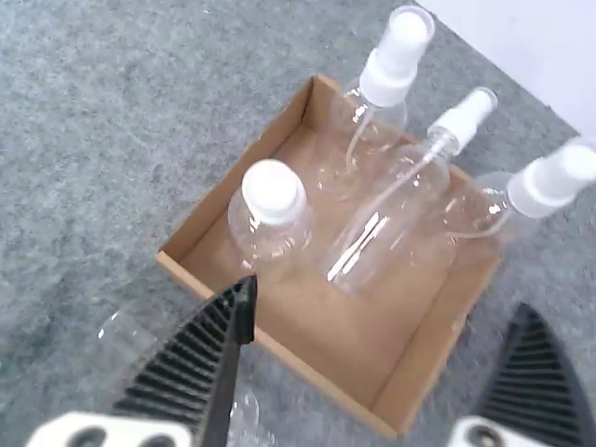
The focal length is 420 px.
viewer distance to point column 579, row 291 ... 330 millimeters
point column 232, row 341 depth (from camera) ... 108 millimeters
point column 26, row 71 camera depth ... 342 millimeters
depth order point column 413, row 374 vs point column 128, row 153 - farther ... Point column 128, row 153
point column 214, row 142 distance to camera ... 323 millimeters
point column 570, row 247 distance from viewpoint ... 342 millimeters
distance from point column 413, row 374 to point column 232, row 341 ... 193 millimeters
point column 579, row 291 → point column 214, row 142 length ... 307 millimeters
